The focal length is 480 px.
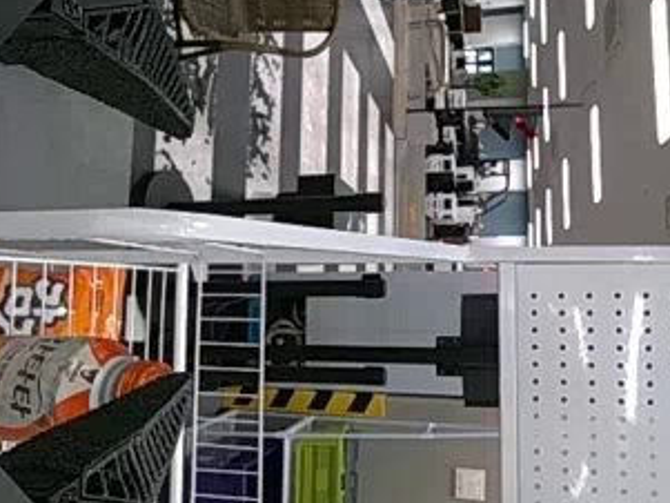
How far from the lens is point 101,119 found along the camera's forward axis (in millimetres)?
1698

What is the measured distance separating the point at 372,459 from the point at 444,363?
1.01 meters

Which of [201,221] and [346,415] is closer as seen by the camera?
[201,221]

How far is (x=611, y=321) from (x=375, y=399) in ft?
5.88

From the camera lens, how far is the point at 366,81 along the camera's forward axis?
5261mm

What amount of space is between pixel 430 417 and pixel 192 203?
4.444ft

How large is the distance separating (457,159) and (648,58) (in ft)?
16.19

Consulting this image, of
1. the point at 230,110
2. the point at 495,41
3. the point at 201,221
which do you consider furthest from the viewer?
the point at 495,41

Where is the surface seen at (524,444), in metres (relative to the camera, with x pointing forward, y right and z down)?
(0.434, 0.177, 0.181)

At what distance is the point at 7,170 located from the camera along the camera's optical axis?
138.7 cm

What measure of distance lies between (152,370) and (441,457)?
199.5 cm

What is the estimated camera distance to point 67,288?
0.57 metres

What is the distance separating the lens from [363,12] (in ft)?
17.35

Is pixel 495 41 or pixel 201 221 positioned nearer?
pixel 201 221

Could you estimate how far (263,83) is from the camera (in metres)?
2.87

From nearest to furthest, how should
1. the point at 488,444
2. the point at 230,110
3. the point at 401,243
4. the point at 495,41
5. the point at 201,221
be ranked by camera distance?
1. the point at 201,221
2. the point at 401,243
3. the point at 488,444
4. the point at 230,110
5. the point at 495,41

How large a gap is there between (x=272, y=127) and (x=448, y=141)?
673.3cm

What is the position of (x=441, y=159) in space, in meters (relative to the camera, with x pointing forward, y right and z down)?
(9.053, 2.050, -1.763)

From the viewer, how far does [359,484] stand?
213.0 centimetres

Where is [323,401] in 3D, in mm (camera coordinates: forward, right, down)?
(2146, -44, 666)

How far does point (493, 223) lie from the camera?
8.65 meters

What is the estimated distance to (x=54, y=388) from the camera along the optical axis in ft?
0.94

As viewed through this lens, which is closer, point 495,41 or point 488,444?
point 488,444
